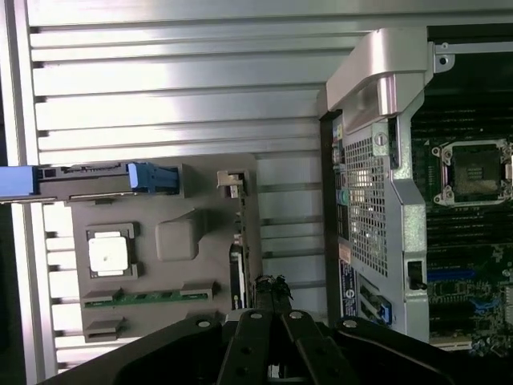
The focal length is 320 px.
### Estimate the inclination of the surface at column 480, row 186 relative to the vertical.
89 deg

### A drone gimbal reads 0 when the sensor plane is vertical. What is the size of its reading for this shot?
88 deg

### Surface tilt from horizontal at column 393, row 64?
8 deg

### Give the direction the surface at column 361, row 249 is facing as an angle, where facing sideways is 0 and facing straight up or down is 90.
1 deg

